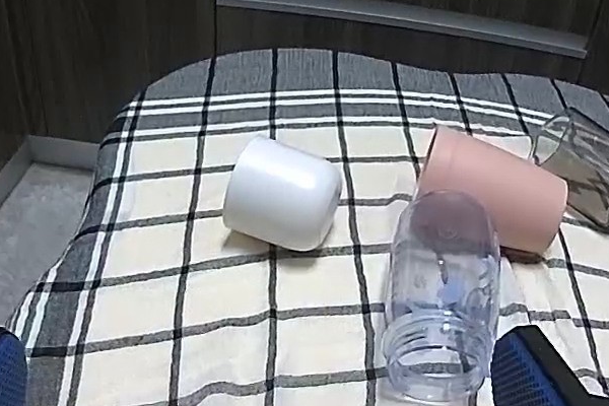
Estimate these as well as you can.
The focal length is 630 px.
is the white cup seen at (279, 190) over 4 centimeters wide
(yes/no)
Yes
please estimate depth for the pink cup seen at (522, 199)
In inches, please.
15.9 inches
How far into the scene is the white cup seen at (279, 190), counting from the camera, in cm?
39.9 centimeters
